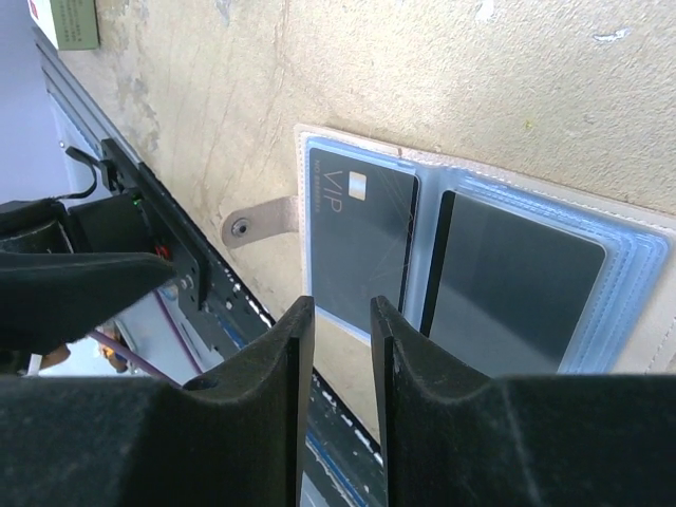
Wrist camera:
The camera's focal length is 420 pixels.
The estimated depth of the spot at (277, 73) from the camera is 8.0 inches.
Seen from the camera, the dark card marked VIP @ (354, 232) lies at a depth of 7.3 inches.
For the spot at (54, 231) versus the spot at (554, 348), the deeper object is the spot at (54, 231).
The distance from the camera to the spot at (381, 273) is 7.2 inches.
